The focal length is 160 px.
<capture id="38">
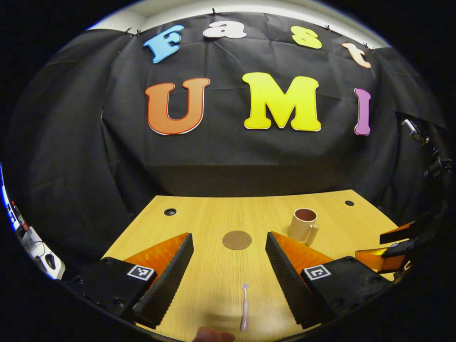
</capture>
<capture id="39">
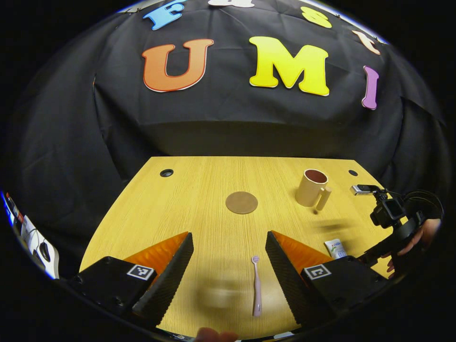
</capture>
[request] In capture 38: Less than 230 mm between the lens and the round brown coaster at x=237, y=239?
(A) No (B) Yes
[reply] (A) No
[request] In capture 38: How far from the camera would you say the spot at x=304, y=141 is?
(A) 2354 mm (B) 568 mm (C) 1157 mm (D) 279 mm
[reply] (B) 568 mm
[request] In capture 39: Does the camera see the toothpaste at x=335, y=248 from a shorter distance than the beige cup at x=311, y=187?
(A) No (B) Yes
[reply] (B) Yes
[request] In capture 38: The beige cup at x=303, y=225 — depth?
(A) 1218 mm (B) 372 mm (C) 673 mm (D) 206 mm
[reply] (B) 372 mm
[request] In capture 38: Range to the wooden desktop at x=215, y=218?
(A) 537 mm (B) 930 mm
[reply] (A) 537 mm
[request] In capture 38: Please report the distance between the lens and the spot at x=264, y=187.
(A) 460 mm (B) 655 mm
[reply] (B) 655 mm
